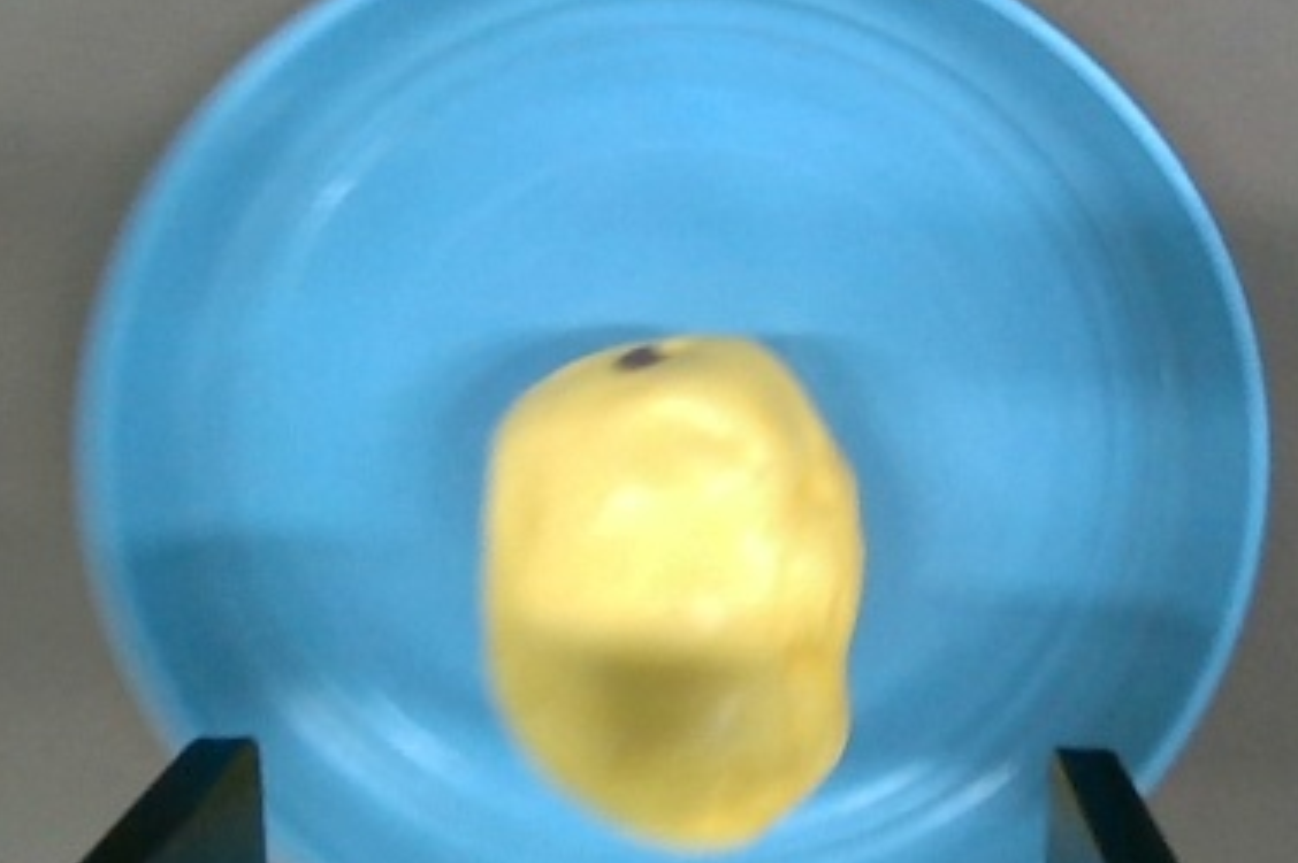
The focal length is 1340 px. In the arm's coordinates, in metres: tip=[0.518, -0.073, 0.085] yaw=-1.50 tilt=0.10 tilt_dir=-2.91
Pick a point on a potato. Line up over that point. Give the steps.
Potato: pixel (674, 588)
Going straight down, the gripper lands at: (675, 637)
Error right in the picture ≈ 0.000 m
Error up in the picture ≈ 0.008 m
Picture right, in the arm's axes = (cos(yaw), sin(yaw)) = (cos(-1.50), sin(-1.50)) = (0.071, -0.997)
Picture up, in the arm's axes = (-sin(yaw), cos(yaw)) = (0.997, 0.071)
Move = error right × picture right + error up × picture up = 0.000 × (0.071, -0.997) + 0.008 × (0.997, 0.071) = (0.008, 0.001) m
Goal = tip + move = (0.518, -0.073) + (0.008, 0.001) = (0.526, -0.072) m
Distance to move = √(0.008² + 0.001²) = 0.008 m
Already lined up (within 0.02 m)? 0.008 < 0.02, so yes
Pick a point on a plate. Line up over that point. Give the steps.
Plate: pixel (1023, 253)
Going straight down, the gripper lands at: (675, 637)
Error right in the picture ≈ 0.061 m
Error up in the picture ≈ 0.050 m
Picture right, in the arm's axes = (cos(yaw), sin(yaw)) = (cos(-1.50), sin(-1.50)) = (0.071, -0.997)
Picture up, in the arm's axes = (-sin(yaw), cos(yaw)) = (0.997, 0.071)
Move = error right × picture right + error up × picture up = 0.061 × (0.071, -0.997) + 0.050 × (0.997, 0.071) = (0.054, -0.057) m
Goal = tip + move = (0.518, -0.073) + (0.054, -0.057) = (0.572, -0.130) m
Distance to move = √(0.054² + (-0.057)²) = 0.079 m
Already lined up (within 0.02 m)? 0.079 ≥ 0.02, so no
